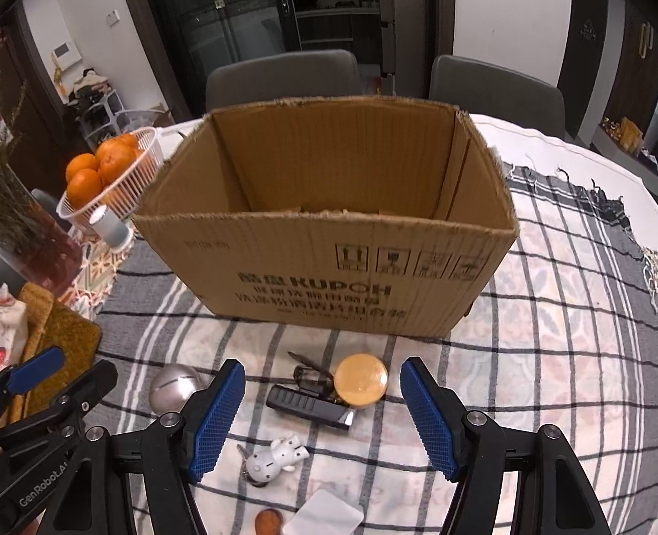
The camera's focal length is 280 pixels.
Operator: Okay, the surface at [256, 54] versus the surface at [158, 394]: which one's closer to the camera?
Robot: the surface at [158, 394]
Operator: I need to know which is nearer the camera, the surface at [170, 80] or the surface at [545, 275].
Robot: the surface at [545, 275]
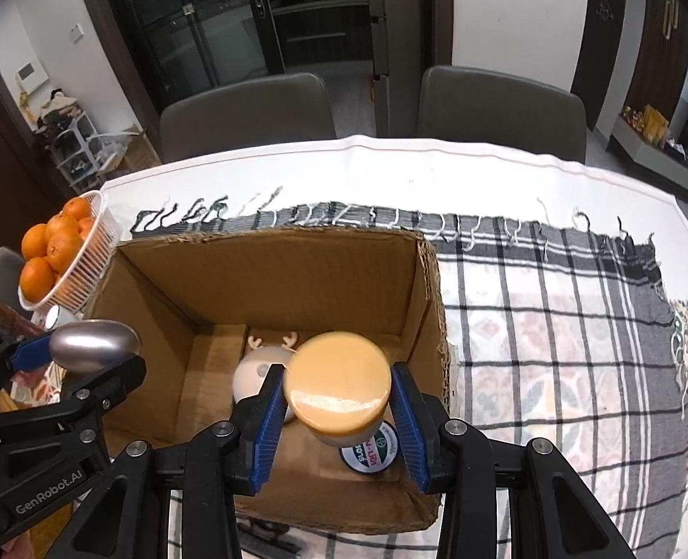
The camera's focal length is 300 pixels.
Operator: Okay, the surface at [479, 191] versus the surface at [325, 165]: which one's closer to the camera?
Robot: the surface at [479, 191]
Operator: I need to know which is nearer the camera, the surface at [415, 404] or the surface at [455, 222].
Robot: the surface at [415, 404]
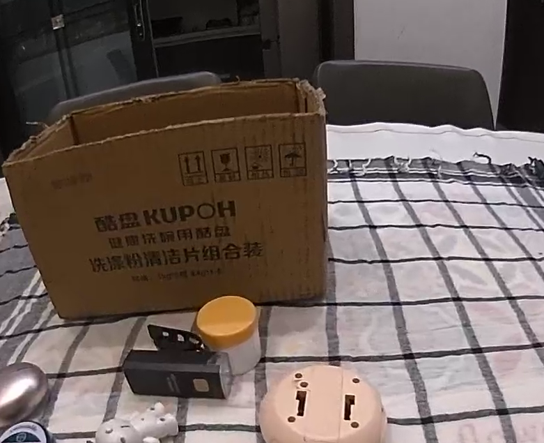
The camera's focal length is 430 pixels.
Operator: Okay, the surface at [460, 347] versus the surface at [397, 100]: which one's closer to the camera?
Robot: the surface at [460, 347]
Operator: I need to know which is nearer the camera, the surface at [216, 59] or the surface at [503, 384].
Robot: the surface at [503, 384]
